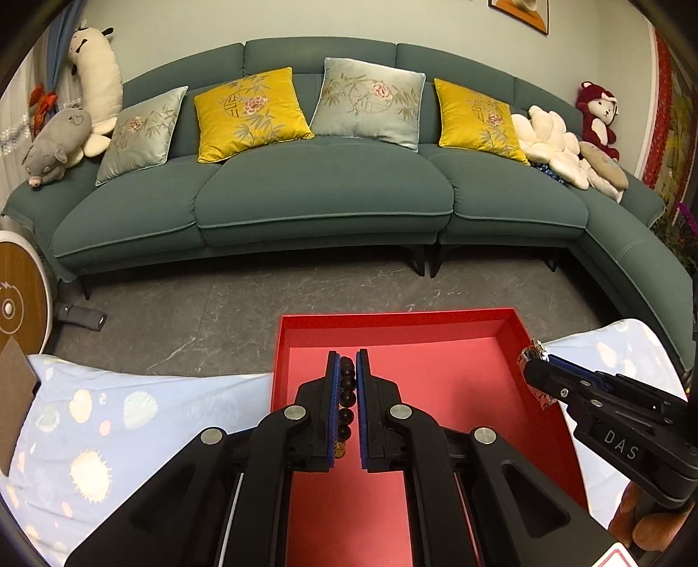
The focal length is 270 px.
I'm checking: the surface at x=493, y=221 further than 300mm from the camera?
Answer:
Yes
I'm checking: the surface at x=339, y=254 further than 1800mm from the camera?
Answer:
No
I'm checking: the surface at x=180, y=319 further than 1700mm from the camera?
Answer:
No
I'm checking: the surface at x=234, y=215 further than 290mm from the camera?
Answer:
Yes
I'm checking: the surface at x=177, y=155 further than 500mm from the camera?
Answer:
Yes
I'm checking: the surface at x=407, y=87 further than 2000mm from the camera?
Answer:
No
